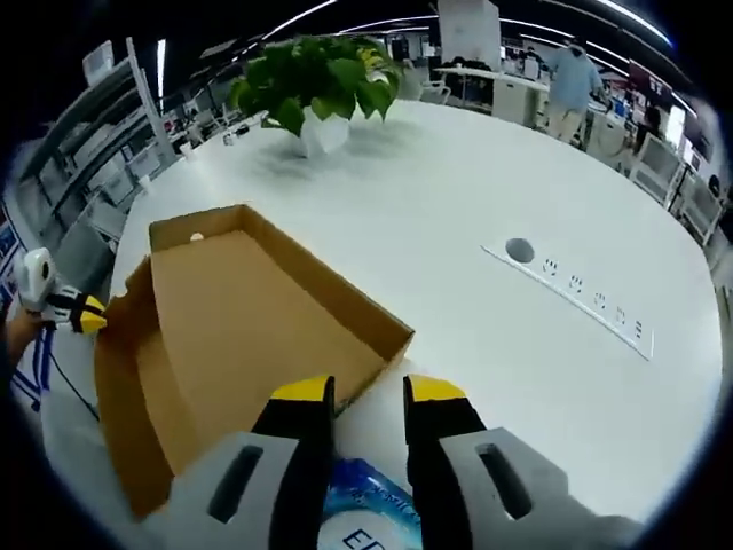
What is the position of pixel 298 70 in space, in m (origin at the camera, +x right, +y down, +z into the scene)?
(-0.120, -0.348, 0.298)

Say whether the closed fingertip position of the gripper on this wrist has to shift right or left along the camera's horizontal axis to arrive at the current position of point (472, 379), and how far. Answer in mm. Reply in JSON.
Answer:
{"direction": "right", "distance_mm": 78}

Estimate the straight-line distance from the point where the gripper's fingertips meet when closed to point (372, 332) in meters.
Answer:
0.066

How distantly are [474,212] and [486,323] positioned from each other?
6.62 inches

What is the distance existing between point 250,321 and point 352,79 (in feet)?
1.308

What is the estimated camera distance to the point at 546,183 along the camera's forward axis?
0.336 m

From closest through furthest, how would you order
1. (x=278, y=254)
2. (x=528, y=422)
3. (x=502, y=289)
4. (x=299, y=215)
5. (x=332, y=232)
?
(x=528, y=422), (x=502, y=289), (x=278, y=254), (x=332, y=232), (x=299, y=215)

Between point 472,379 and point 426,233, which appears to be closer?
point 472,379

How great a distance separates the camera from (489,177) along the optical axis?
35.9 centimetres

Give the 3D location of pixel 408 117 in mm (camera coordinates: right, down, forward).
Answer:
(121, -459, 610)

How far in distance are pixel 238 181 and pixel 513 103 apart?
274.8 cm

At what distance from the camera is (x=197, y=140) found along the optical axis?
3552mm

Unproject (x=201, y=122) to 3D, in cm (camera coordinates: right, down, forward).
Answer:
(-359.6, -321.7, 352.4)

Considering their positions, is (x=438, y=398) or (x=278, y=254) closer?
(x=438, y=398)

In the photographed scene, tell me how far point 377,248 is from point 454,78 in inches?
156.53

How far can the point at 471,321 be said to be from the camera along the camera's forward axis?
0.211 meters

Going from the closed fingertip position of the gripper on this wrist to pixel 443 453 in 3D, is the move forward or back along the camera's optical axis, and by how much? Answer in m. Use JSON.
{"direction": "back", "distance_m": 0.074}

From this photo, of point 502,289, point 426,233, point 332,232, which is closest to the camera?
point 502,289

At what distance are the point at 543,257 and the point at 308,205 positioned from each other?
0.348m

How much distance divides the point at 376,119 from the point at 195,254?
2.063 ft

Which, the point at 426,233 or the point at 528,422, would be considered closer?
the point at 528,422

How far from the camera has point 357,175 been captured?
406 millimetres

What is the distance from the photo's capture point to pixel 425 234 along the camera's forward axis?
291 mm

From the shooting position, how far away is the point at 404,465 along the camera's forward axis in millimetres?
141

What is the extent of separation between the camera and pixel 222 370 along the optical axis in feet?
0.448

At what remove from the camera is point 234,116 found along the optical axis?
3610 mm

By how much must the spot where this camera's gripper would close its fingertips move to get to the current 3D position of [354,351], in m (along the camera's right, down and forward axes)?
(-0.022, 0.012, 0.066)
